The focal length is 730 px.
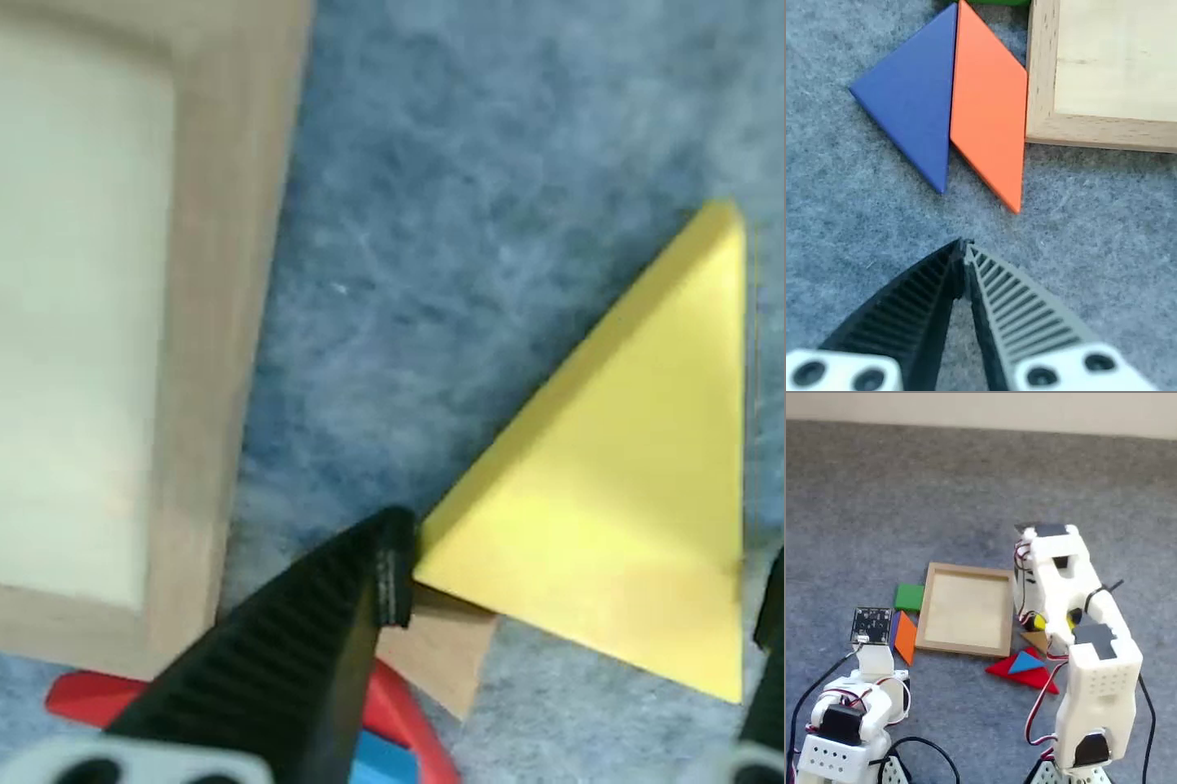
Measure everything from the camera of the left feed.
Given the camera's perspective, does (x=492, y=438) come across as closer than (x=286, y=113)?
No

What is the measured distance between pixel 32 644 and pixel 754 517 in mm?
122

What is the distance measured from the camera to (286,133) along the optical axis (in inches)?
3.06

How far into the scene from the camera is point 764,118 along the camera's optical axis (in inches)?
2.90

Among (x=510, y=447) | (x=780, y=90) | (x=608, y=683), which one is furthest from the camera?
(x=608, y=683)

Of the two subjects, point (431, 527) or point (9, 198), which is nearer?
point (9, 198)

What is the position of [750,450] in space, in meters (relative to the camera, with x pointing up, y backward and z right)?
(-0.008, -0.101, 0.051)

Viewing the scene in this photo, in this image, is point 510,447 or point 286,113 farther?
point 510,447

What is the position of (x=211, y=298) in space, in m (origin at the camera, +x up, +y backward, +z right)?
(0.011, -0.085, -0.020)

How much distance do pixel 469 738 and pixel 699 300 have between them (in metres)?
0.12

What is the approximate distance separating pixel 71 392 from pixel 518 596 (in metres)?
0.07

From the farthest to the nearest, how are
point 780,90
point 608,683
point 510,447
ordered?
point 608,683
point 510,447
point 780,90

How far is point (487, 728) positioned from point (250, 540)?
0.07m

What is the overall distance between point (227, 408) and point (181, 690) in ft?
0.11

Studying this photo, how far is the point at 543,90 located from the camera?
0.246 feet

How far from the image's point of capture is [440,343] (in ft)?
0.32

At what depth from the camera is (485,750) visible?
0.16 metres

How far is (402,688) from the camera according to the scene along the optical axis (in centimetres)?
14.2

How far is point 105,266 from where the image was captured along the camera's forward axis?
92 mm

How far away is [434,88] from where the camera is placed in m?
0.08

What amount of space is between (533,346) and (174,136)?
48 mm

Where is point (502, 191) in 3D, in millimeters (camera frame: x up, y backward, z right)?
(23, -82, 12)

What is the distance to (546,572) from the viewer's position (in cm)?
10.7
